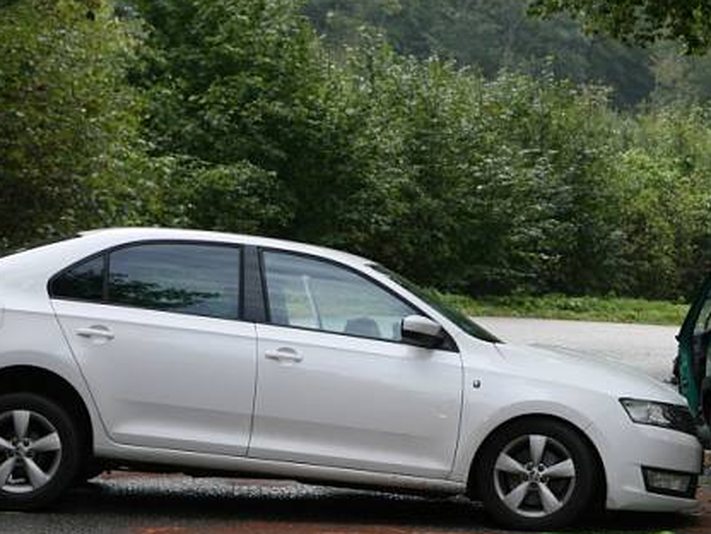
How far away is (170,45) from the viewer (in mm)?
40742

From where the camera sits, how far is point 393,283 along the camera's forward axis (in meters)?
11.3

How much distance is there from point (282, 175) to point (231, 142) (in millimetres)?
1936

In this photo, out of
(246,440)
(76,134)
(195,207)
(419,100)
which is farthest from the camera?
(419,100)

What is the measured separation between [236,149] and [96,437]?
28.4 metres

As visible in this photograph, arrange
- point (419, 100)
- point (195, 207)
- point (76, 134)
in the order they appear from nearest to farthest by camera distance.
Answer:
point (76, 134) < point (195, 207) < point (419, 100)

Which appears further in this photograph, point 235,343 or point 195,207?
point 195,207

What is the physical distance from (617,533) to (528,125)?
134ft

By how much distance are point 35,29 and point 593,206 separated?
31301 mm

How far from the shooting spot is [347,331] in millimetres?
11003

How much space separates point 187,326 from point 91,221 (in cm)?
1156

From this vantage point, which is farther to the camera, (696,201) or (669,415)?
(696,201)

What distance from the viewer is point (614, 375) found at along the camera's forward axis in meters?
11.2

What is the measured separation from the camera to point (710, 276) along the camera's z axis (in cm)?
1670

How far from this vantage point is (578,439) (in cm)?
1086

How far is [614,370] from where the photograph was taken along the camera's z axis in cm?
1136

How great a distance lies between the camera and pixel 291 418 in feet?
35.5

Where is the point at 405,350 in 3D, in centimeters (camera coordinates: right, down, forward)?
(28, 46, 1094)

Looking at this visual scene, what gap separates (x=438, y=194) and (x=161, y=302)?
3579cm

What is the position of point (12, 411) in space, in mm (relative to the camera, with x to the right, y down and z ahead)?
(-1855, 784, 10793)

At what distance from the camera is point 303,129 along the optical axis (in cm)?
4011

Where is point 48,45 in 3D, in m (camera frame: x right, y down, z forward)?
(-3.25, -2.34, 21.23)

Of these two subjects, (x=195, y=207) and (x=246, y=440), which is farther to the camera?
(x=195, y=207)
